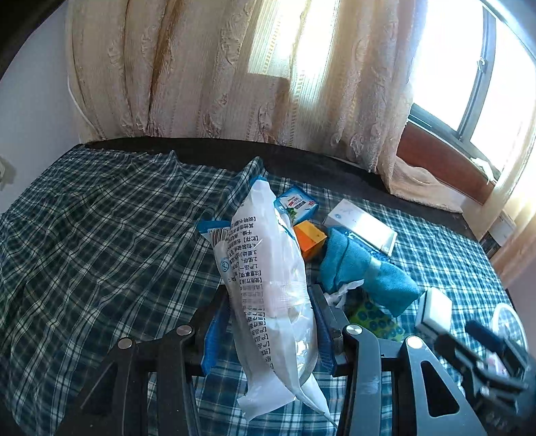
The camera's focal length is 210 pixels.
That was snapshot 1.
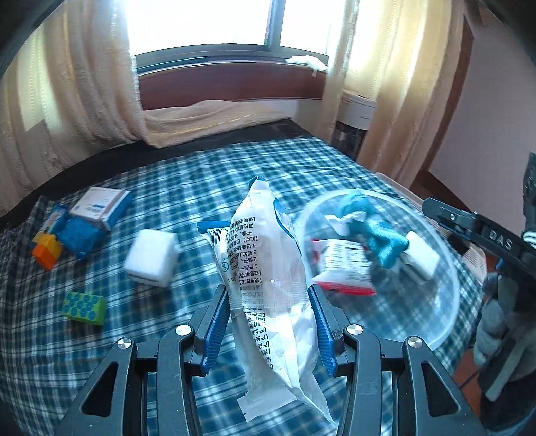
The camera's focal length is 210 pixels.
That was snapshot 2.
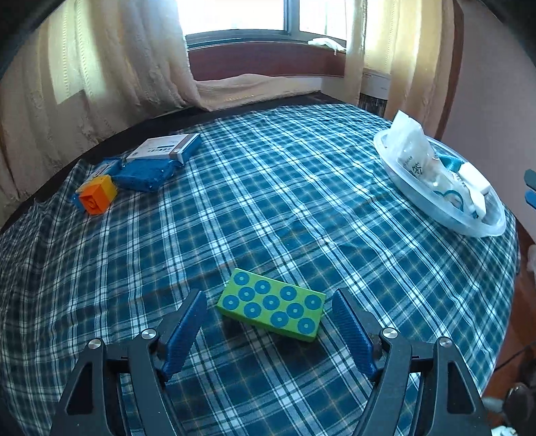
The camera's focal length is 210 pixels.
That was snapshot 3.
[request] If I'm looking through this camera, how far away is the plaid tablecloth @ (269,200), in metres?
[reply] 0.20 m
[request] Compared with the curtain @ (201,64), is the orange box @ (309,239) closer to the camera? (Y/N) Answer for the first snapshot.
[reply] Y
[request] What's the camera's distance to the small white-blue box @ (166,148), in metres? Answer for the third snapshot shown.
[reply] 0.25 m
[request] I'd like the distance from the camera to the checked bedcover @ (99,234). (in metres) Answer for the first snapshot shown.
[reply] 0.20 m
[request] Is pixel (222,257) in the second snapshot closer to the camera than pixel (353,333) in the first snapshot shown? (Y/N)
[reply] N
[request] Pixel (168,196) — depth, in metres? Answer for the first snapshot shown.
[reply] 0.28 m
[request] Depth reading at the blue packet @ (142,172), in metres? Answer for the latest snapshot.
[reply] 0.21 m
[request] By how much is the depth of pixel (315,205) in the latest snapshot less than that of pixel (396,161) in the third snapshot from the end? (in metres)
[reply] 0.20 m
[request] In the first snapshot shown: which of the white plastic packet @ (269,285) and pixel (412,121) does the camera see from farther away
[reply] Pixel (412,121)
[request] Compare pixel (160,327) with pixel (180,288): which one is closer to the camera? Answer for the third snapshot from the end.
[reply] Pixel (160,327)
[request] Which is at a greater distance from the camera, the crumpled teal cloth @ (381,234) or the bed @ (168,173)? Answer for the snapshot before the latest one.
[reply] The bed
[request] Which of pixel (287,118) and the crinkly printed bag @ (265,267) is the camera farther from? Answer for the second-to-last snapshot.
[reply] Pixel (287,118)
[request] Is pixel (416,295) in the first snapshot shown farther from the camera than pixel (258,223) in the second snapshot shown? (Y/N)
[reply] Y
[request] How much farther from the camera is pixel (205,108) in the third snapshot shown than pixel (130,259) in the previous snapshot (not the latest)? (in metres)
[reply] 0.22 m
